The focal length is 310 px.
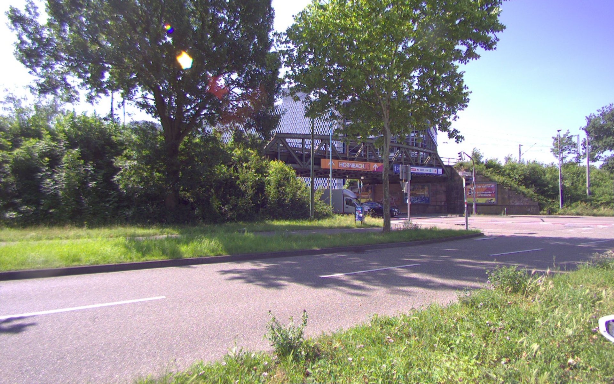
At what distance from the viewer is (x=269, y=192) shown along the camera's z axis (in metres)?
22.3

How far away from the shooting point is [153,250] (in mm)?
8350

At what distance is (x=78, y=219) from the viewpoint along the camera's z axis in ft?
56.0

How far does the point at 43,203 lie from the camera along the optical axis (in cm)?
1676

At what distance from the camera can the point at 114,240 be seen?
987 cm

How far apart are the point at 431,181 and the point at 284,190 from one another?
29.5 m

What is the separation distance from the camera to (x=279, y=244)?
10.4m

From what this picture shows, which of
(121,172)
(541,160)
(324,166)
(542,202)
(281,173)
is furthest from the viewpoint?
(541,160)

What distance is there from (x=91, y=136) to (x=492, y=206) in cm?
4442

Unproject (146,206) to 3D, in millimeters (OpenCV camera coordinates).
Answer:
(-9682, 675, 18742)

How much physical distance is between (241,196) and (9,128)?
49.4 feet

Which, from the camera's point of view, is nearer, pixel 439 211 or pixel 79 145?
pixel 79 145

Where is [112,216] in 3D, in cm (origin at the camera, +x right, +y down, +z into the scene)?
(-1119, 121, 1787)

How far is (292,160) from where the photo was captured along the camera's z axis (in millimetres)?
35277

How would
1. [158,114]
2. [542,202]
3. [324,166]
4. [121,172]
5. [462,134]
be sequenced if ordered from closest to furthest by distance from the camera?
1. [462,134]
2. [158,114]
3. [121,172]
4. [324,166]
5. [542,202]

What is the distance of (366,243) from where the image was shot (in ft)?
36.8

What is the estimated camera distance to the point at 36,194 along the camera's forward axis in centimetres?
1767

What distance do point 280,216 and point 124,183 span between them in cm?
985

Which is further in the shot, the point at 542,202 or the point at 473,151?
the point at 473,151

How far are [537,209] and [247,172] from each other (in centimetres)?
3713

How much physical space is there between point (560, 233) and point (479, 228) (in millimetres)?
3804

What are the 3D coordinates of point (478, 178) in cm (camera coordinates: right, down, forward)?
(2294, -207, 4279)

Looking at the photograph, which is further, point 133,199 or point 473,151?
point 473,151
